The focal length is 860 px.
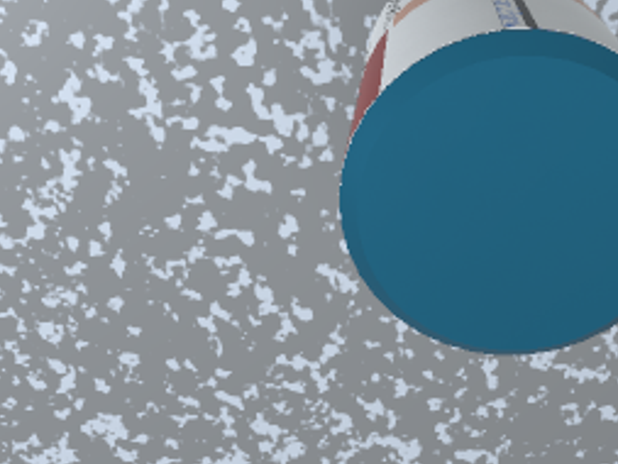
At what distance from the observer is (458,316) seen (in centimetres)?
18.3

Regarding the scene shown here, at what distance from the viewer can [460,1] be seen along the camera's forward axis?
0.19 meters

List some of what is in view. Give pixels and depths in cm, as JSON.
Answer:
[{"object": "can", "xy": [509, 162], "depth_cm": 16.6}]

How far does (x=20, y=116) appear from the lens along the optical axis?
0.29 meters

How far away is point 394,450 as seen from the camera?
0.34 m
